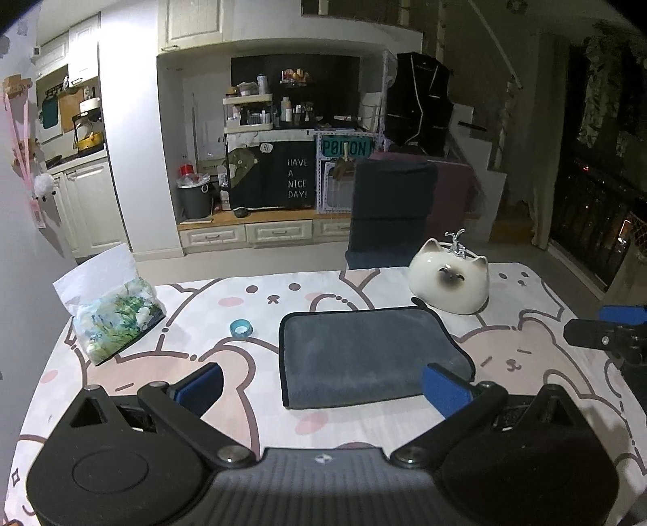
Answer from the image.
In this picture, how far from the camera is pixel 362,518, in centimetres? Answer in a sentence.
Pixel 362,518 sits about 4.2 centimetres away.
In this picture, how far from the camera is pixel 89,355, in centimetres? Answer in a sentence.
Pixel 89,355 sits about 41.0 centimetres away.
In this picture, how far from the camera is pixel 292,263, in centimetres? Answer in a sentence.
Pixel 292,263 sits about 208.5 centimetres away.
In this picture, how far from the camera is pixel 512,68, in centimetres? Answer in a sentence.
Pixel 512,68 sits about 149.5 centimetres away.
